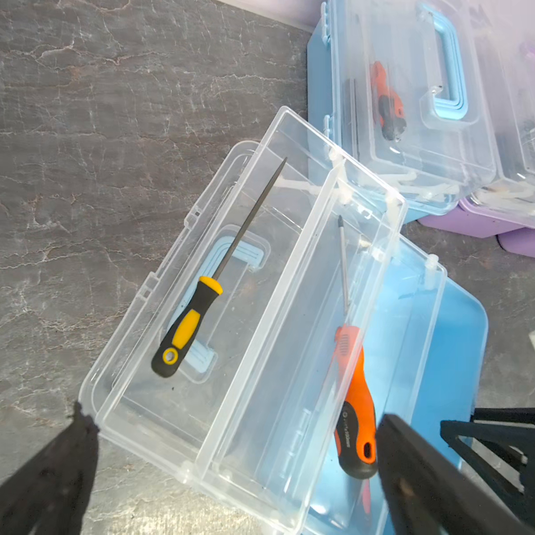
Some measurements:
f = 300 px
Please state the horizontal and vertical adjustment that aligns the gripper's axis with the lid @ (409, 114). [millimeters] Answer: It's 184 mm right and 78 mm up.
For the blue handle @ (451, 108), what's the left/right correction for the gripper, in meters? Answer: Close to 0.22 m right.
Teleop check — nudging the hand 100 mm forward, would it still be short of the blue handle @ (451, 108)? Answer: Yes
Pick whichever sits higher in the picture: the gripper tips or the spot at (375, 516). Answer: In the picture, the gripper tips appear higher than the spot at (375, 516).
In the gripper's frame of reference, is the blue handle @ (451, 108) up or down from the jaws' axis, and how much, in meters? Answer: Shift 0.08 m up.
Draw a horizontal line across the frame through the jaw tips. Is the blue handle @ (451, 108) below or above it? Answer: In the frame, the blue handle @ (451, 108) is above the jaw tips.
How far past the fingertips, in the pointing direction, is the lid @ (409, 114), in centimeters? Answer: 27 cm.
